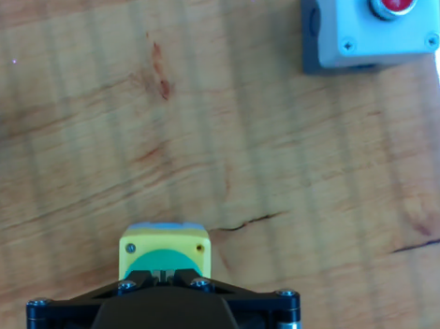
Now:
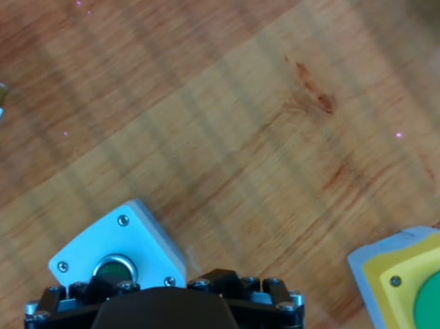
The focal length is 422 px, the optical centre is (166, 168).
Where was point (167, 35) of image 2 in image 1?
out of view
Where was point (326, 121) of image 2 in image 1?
[159, 104]
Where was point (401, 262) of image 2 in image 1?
[142, 234]
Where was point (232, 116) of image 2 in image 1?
[81, 65]
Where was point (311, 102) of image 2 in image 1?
[153, 82]
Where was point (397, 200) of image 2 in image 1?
[190, 195]
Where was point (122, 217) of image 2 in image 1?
out of view
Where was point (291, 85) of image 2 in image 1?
[143, 60]
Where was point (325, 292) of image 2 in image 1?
[99, 248]
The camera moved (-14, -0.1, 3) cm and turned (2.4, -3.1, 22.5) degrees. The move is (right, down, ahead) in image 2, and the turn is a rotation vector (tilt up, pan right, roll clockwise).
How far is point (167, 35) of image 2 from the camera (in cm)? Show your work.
In image 1: out of view, so can't triangulate
Depth ~ 36.3 cm
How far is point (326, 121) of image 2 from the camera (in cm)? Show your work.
In image 1: (159, 104)
Lens distortion: small
Corrected for the turn = (159, 104) rotated by (-2.4, 3.1, -22.5) degrees = (161, 125)
Shift in x = 161 - 326 = -165 px
Pixels from centre = 161 - 166 = -5 px
Depth = (focal length * move right - pixels from centre * move ahead) / shift = (422 * (-14) - (-5) * 3) / (-165) = (-5908 - (-15)) / (-165) = -5893 / (-165) = 35.7 cm
